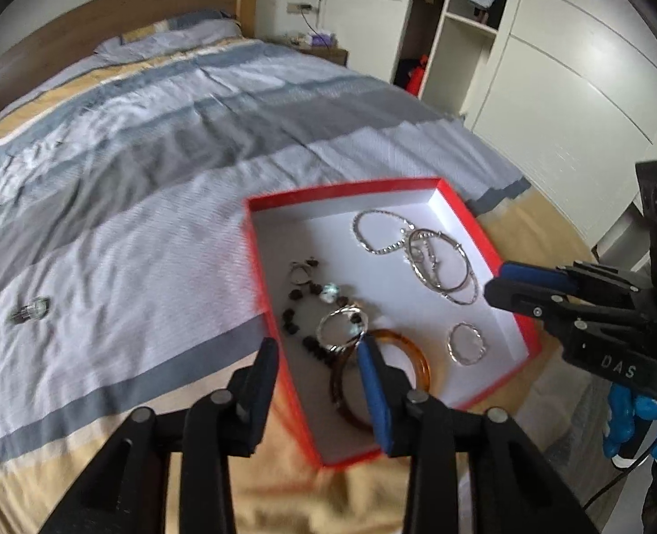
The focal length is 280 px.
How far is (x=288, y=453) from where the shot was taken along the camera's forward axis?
145mm

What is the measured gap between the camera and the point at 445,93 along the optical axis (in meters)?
1.236

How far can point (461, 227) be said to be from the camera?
0.841ft

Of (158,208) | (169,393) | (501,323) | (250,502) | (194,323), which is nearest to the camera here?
(250,502)

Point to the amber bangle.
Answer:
[413, 352]

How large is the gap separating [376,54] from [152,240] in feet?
5.190

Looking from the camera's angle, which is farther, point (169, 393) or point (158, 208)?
point (158, 208)

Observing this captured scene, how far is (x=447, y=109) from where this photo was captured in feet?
4.425

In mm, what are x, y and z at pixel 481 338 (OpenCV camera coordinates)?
(138, 63, 212)

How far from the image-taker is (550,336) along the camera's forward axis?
0.703 feet

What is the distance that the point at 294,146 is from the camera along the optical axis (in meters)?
0.324

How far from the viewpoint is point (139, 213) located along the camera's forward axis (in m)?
0.236

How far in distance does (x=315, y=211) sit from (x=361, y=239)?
5.0 centimetres

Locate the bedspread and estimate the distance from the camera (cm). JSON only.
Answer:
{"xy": [145, 250], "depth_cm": 21.4}

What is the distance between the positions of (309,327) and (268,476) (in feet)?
0.364

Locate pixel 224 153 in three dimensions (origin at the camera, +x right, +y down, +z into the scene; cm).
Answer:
(-12.8, -14.2, 30.2)

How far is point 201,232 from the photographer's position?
0.231m

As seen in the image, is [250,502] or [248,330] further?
[248,330]

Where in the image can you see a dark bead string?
[311, 343]

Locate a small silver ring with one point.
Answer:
(466, 344)

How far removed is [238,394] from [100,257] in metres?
0.238

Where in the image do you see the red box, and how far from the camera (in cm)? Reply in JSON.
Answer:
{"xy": [471, 223], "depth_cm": 24.2}
